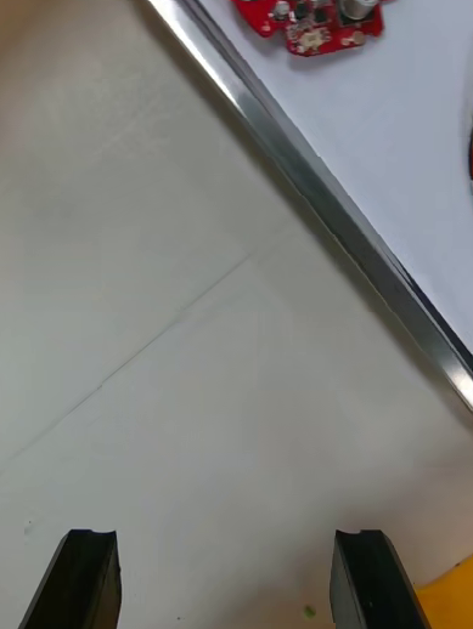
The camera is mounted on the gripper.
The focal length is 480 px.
* **larger camera distance the spot at pixel (240,71) or the spot at pixel (297,519):** The spot at pixel (297,519).
* **camera range to the spot at pixel (299,381):** 11in.
* **the spot at pixel (356,272) depth value:** 10in.
